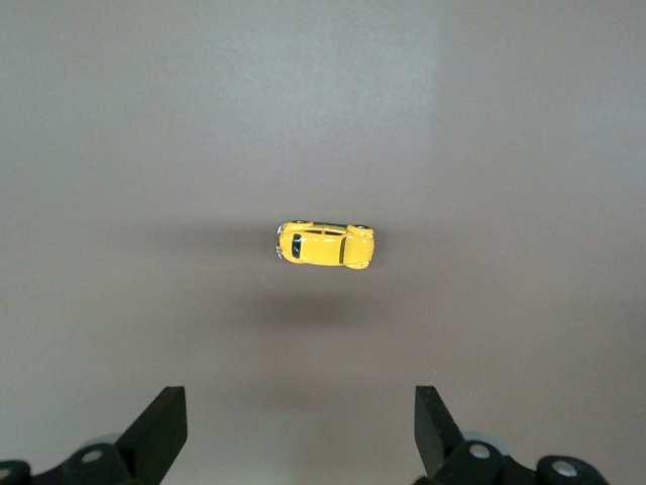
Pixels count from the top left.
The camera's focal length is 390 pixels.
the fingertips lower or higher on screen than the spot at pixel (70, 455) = higher
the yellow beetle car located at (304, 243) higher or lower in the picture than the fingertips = higher
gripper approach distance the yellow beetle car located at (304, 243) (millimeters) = 258
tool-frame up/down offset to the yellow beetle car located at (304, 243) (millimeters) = up by 44
